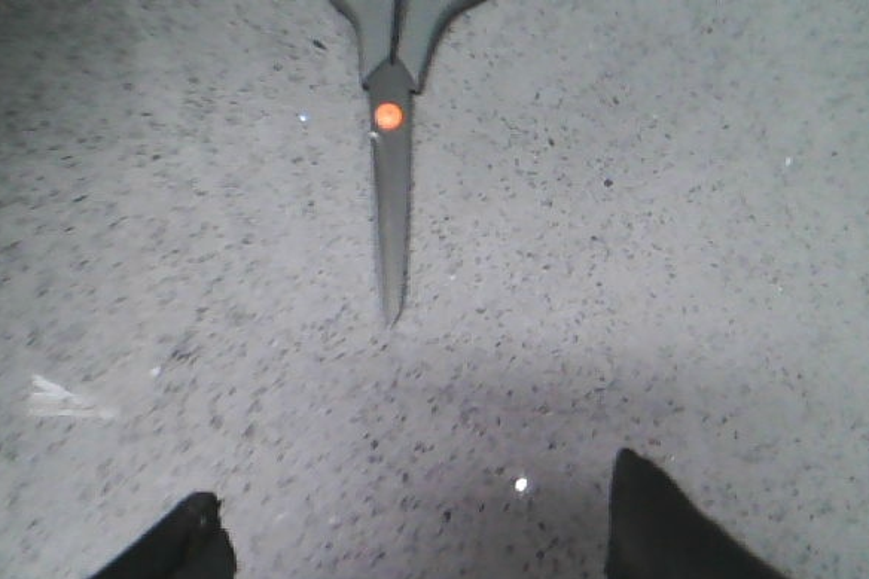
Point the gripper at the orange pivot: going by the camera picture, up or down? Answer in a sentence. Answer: Head up to aim at the orange pivot.
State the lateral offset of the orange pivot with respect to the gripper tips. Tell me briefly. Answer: Around 1.2 centimeters left.
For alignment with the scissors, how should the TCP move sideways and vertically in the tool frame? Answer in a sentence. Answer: I'd say 1.0 centimeters left and 8.3 centimeters up.
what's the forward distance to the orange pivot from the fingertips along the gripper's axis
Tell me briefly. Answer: About 18.9 centimeters along the axis.
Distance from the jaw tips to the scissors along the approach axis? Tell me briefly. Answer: Looks like 21.4 centimeters.
